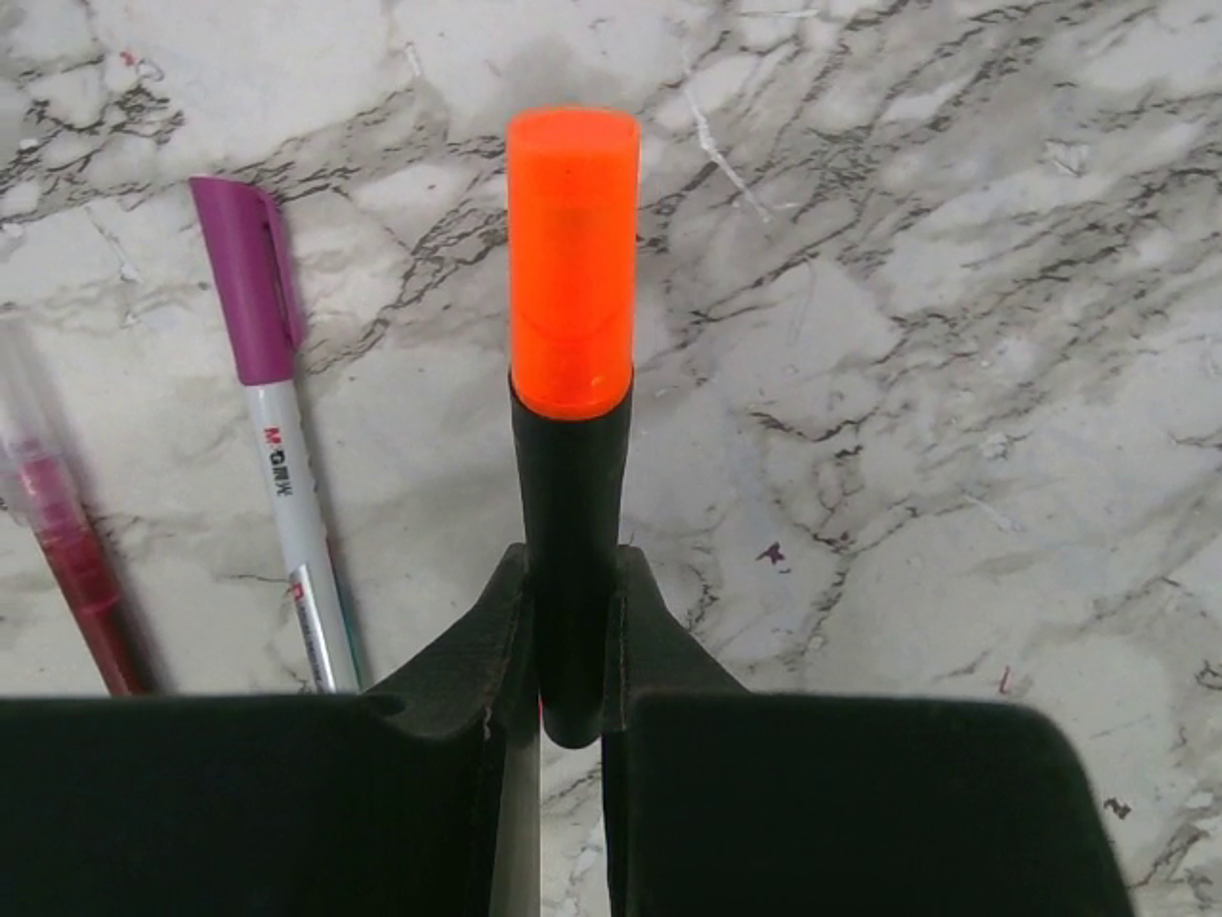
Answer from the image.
Prompt: If this photo were rotated 90 degrees counterclockwise, would the bright orange cap near (x=575, y=157) be below or above the magenta-purple cap near (x=239, y=218)?
Response: Above

Prompt: Of the two ends of the x-interval covering the magenta-purple cap near (x=239, y=218) and the bright orange cap near (x=575, y=157), which, left or right, is set by the magenta-purple cap near (x=239, y=218)?
Response: Left

Prompt: A list sorted from nearest to farthest from the camera puts the bright orange cap near (x=575, y=157) before the magenta-purple cap near (x=239, y=218). Is that order wrong or correct?
Response: Correct

